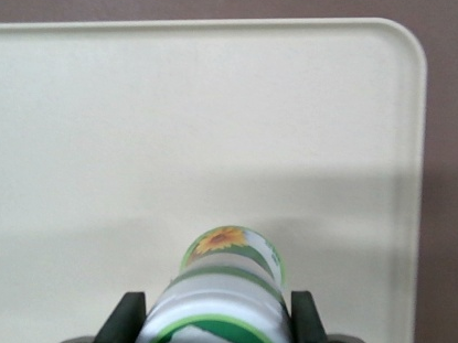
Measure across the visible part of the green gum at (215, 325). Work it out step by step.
True size ≈ 4.3 cm
Edge pixels: (142, 325), (289, 325)
Apparent size = 289 - 142 = 147 px
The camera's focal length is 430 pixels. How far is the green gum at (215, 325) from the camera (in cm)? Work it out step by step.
Distance = focal length · true size / apparent size = 430 · 4.3 / 147 = 12.6 cm
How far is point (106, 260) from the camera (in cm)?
30.1
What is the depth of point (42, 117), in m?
0.287
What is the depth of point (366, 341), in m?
0.308
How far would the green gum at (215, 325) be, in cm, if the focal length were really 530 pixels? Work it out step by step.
Distance = focal length · true size / apparent size = 530 · 4.3 / 147 = 15.5 cm
